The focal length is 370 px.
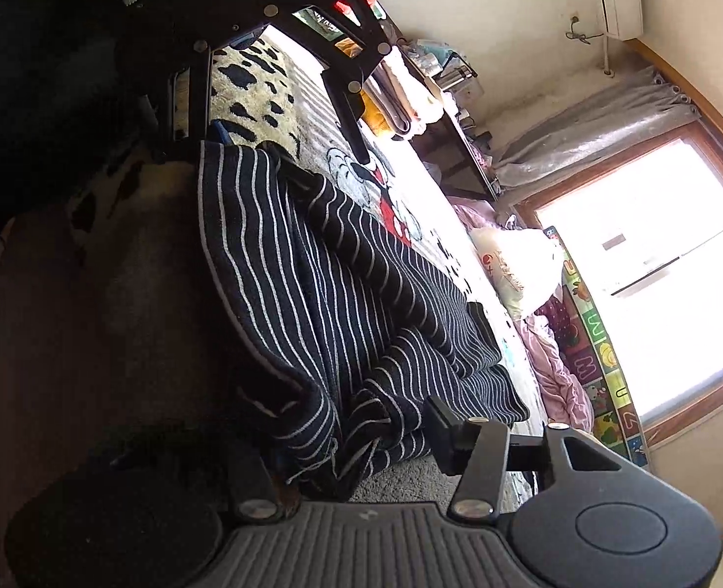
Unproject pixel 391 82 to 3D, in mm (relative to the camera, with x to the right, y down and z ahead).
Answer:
(50, -360, 549)

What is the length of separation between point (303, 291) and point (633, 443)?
188.4cm

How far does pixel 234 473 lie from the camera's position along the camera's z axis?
6.5 centimetres

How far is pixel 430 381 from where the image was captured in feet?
0.72

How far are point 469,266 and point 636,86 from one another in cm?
230.3

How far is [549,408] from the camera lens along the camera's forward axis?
1.22 metres

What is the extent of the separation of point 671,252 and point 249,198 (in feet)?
7.39

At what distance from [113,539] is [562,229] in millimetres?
2241

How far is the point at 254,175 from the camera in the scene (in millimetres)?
172

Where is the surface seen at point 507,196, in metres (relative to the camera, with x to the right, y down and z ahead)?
(0.875, -0.597, 2.036)

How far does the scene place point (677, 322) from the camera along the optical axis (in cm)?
141.8

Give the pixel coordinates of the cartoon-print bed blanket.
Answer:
(370, 170)

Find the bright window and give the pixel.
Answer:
(666, 279)

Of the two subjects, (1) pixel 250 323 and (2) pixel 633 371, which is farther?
(2) pixel 633 371

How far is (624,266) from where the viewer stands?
1651 mm

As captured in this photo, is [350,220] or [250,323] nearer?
[250,323]

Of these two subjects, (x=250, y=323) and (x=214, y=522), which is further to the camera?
(x=250, y=323)

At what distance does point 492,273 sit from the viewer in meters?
1.24

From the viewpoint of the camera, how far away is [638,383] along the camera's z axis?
1465 millimetres
